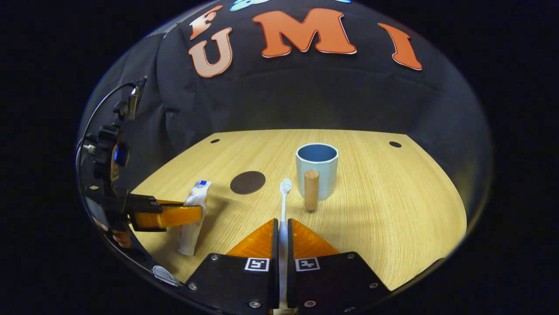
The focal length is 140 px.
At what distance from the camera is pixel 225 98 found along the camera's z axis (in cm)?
57.4

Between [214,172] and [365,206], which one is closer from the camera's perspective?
[365,206]

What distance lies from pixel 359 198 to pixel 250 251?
235mm

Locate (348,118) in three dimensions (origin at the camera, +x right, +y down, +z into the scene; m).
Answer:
(0.289, -0.206, 0.520)

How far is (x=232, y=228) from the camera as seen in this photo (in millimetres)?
214

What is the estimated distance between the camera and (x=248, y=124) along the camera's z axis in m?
0.674

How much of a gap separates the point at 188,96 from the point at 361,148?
825 mm

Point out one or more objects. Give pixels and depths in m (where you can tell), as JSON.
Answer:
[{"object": "toothbrush", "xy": [284, 205]}, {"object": "tube", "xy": [189, 238]}, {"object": "cup", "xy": [319, 167], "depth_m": 0.211}]

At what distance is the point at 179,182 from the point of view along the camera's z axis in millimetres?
356

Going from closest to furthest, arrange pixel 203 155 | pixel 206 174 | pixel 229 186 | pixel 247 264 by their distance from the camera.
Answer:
pixel 247 264, pixel 229 186, pixel 206 174, pixel 203 155

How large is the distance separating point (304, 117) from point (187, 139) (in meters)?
0.637

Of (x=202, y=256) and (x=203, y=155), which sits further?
(x=203, y=155)

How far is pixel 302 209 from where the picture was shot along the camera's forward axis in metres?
0.240

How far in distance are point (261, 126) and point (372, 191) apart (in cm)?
58.4

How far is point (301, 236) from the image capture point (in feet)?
0.353

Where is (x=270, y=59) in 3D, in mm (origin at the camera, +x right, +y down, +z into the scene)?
(-39, -446, 400)

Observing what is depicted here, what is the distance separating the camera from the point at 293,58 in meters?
0.380

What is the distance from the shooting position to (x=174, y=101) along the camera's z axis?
0.511 metres
